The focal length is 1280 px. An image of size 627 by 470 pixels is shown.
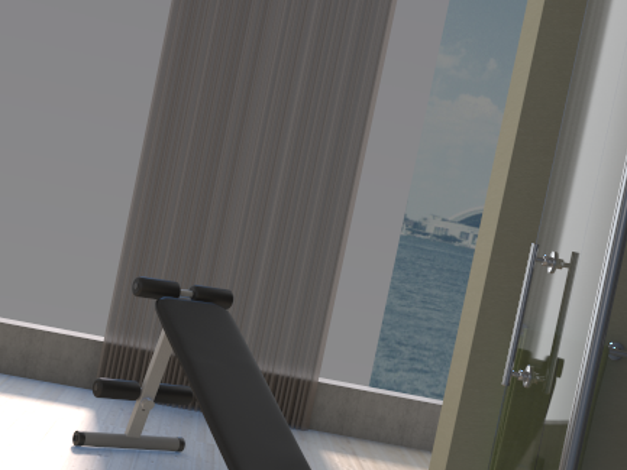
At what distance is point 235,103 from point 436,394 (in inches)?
1231

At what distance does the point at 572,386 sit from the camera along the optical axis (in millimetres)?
2282

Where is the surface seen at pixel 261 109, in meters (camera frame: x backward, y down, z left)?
(-6.74, -0.65, 0.27)

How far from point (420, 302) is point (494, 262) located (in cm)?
3474

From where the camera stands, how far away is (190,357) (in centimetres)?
489

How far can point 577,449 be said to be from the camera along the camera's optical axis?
7.34 ft

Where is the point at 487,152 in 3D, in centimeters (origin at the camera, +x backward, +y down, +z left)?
(-3711, -240, -504)

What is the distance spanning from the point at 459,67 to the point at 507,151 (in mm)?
35087

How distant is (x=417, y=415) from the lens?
22.6 feet

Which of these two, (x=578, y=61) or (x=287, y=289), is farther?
(x=287, y=289)

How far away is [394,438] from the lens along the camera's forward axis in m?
6.88

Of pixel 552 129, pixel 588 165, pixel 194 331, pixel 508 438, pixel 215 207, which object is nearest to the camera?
pixel 588 165

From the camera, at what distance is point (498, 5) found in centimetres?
3730

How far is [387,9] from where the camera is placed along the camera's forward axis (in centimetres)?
676

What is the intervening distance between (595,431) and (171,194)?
464cm

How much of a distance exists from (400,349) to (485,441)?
34.9 metres

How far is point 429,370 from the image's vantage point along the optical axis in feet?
123

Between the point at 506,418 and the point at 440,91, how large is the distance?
35612mm

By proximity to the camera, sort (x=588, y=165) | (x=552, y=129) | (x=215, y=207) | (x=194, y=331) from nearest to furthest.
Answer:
1. (x=588, y=165)
2. (x=552, y=129)
3. (x=194, y=331)
4. (x=215, y=207)

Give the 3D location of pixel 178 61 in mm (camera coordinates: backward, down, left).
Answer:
(-6666, -881, 679)

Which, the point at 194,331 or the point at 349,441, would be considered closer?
the point at 194,331

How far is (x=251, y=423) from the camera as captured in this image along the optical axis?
474 centimetres

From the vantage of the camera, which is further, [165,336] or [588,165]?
[165,336]
